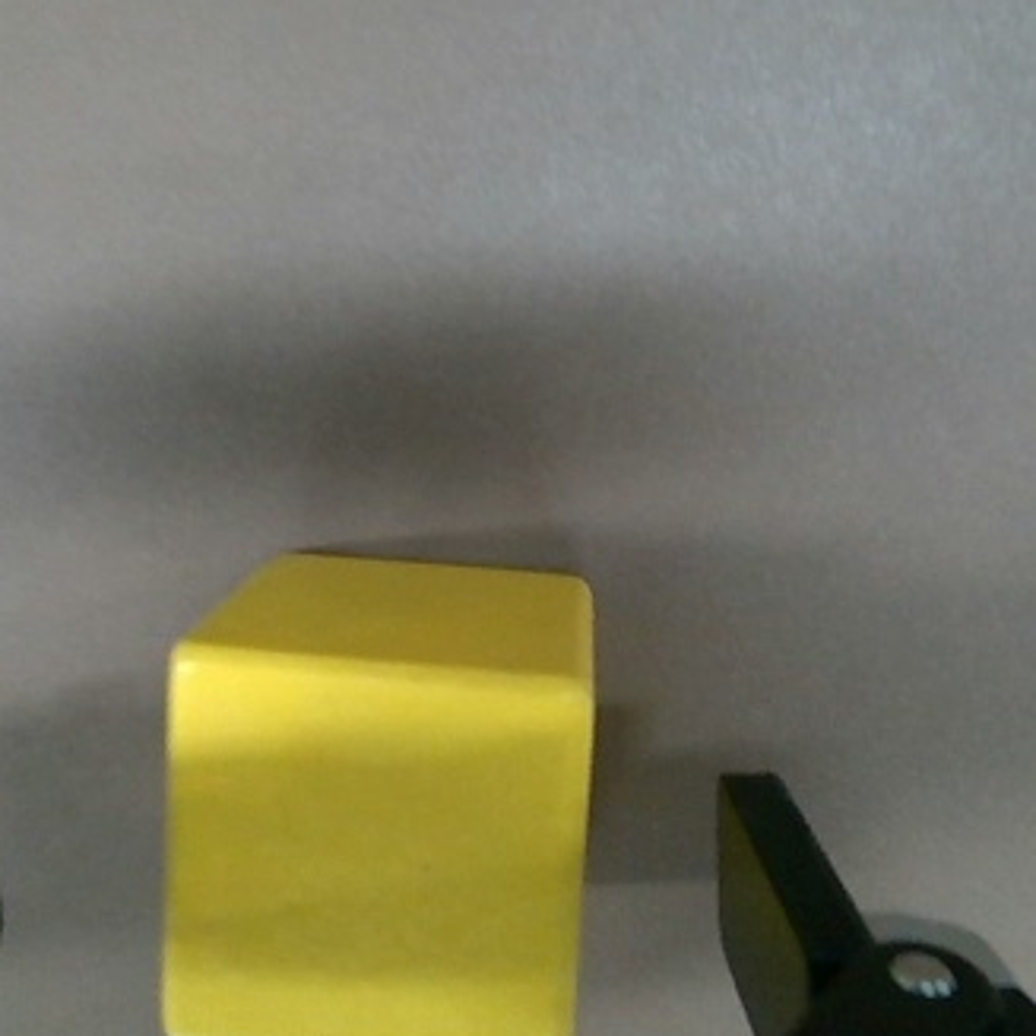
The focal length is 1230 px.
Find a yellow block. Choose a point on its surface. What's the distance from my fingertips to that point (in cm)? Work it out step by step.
Where the fingertips would meet: pixel (358, 799), depth ≈ 16.4 cm
Yellow block: pixel (378, 714), depth ≈ 14.6 cm
Forward = object depth - fingertip depth = 14.6 - 16.4 = -1.8 cm
Right of the fingertips ≈ 0.4 cm
Down from the fingertips ≈ -1.7 cm
Distance = sqrt(forward^2 + right^2 + down^2) = sqrt((-1.8)^2 + 0.4^2 + (-1.7)^2) = 2.5 cm
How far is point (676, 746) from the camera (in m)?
0.186
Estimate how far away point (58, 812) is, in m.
0.196
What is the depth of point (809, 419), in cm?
17.9
